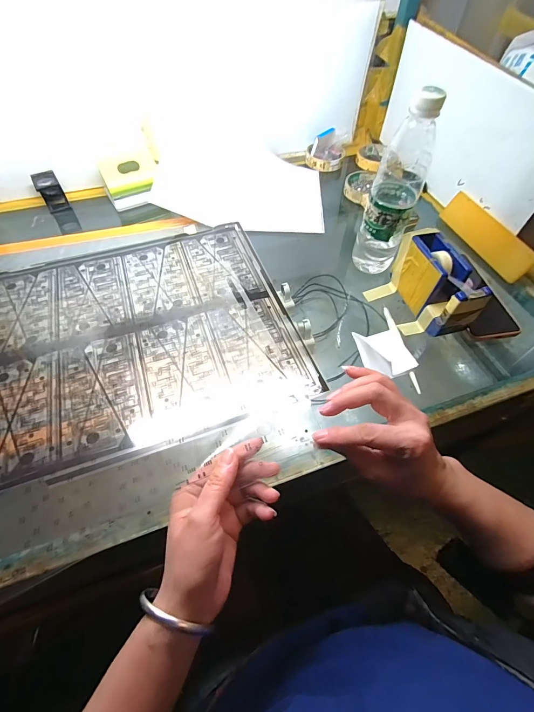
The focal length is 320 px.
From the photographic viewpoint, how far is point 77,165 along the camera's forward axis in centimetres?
64.5

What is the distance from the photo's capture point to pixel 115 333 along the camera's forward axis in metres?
0.440

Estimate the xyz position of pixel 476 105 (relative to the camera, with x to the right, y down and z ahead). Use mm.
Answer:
(336, -402, 519)

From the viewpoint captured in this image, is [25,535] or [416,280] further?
[416,280]

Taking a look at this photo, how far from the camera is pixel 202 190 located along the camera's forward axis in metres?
0.657

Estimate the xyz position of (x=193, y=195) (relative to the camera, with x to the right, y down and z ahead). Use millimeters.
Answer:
(-148, -323, 651)

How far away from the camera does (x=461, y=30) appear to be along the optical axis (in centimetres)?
70.6

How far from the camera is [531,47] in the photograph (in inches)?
20.25

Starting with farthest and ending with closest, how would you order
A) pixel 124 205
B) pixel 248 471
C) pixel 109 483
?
pixel 124 205 → pixel 109 483 → pixel 248 471

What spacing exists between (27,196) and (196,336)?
0.502 metres

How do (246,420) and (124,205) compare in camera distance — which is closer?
(246,420)

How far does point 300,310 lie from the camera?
700mm

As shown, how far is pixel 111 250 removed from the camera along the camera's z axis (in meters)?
0.540

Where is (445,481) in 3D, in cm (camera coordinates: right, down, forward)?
(15.7, 11.1, 28.5)

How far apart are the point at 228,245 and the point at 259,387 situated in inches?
11.05

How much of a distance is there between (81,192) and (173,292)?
38.4cm

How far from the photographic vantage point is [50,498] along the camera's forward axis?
317mm

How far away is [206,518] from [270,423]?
0.143m

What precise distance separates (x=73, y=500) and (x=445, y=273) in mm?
481

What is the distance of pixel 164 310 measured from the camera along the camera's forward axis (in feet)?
1.524

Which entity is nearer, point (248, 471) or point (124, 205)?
point (248, 471)

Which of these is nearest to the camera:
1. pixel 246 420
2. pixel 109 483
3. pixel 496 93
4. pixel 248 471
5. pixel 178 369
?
pixel 248 471

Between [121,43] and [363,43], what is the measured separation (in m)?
0.461
